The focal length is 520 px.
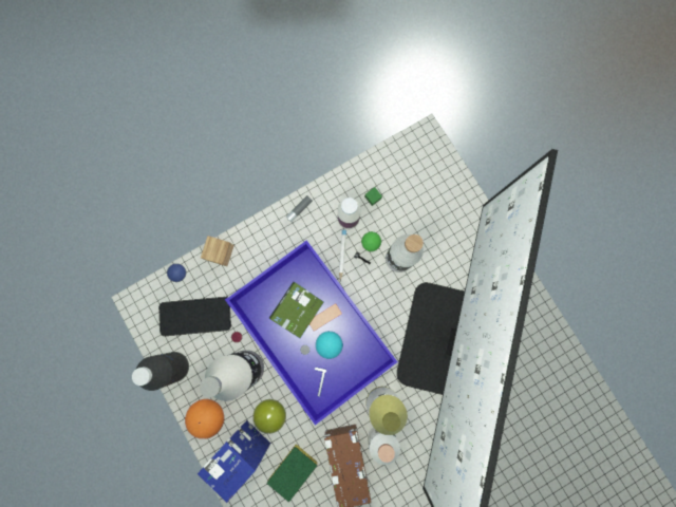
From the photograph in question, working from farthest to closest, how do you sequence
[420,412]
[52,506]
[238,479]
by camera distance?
[52,506]
[420,412]
[238,479]

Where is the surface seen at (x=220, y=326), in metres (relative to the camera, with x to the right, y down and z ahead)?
(-0.246, 0.154, 1.082)

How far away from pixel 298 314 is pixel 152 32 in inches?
63.28

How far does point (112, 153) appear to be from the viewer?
2.03 meters

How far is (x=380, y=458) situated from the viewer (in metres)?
0.94

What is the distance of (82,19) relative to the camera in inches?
82.64

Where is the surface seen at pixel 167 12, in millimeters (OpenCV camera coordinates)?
(-693, -980, 2100)

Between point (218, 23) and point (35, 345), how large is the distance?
4.723ft

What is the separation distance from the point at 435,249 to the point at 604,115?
4.456 ft

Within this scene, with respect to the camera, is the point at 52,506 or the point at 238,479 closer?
the point at 238,479

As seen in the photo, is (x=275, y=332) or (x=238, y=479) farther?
(x=275, y=332)

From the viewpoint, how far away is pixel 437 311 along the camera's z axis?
1.08 meters

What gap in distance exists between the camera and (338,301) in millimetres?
1092

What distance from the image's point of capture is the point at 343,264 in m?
1.10

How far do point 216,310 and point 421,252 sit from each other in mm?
448

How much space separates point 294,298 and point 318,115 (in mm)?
1187

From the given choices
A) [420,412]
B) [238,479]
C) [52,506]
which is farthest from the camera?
[52,506]

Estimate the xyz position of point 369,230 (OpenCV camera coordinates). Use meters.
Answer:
(0.067, -0.049, 1.113)

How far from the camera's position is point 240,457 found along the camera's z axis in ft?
2.85

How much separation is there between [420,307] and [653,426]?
136.4 centimetres

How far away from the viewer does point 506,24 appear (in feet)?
6.83

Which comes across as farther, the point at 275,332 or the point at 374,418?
the point at 275,332

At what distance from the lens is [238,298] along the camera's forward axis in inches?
42.32
